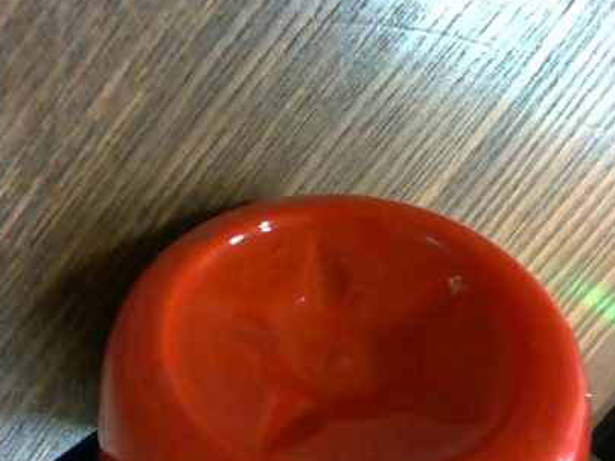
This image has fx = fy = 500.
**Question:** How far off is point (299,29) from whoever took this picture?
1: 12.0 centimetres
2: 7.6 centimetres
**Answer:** 2

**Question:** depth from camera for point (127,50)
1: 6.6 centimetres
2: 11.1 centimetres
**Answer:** 1

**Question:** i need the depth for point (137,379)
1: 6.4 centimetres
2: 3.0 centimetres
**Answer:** 1

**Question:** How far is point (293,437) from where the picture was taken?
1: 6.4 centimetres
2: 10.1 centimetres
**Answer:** 1

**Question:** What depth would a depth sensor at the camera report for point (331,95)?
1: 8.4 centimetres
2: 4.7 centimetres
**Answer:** 1

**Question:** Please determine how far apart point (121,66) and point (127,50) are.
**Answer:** 0.2 centimetres

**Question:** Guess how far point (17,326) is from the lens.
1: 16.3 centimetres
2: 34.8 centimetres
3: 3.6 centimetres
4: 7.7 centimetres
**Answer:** 4

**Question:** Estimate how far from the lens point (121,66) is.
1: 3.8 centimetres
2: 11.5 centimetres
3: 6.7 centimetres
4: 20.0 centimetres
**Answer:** 3

